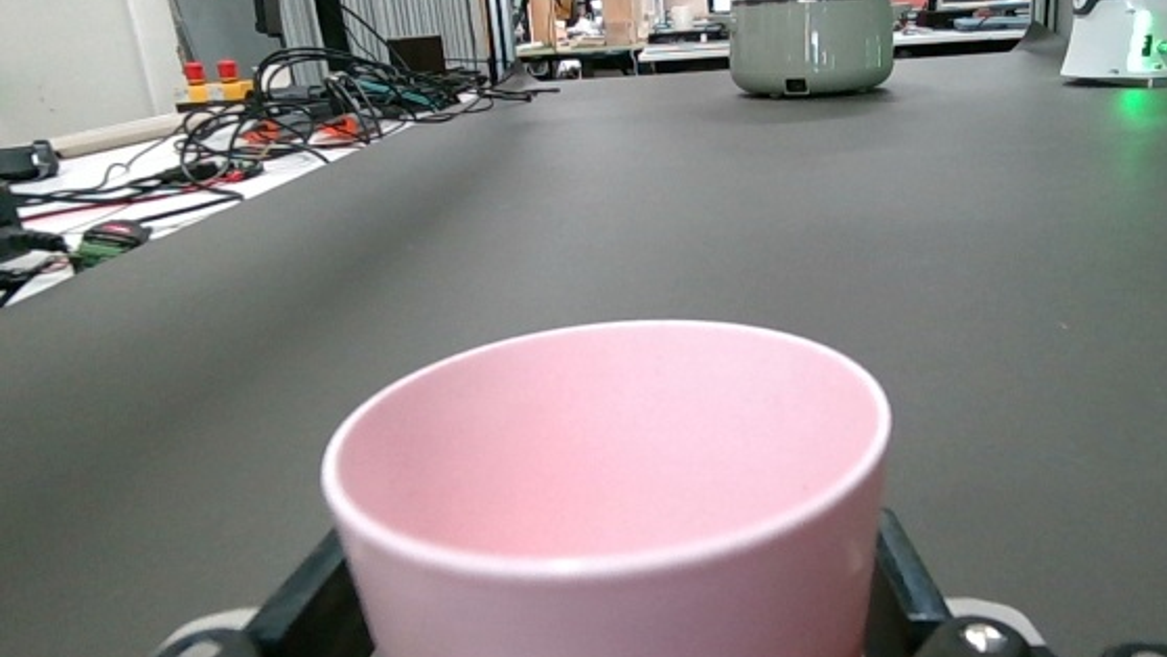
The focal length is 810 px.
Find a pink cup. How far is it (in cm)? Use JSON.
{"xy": [607, 526], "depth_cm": 14.6}
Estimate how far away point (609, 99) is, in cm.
132.0
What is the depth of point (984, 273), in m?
0.402
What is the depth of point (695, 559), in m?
0.088
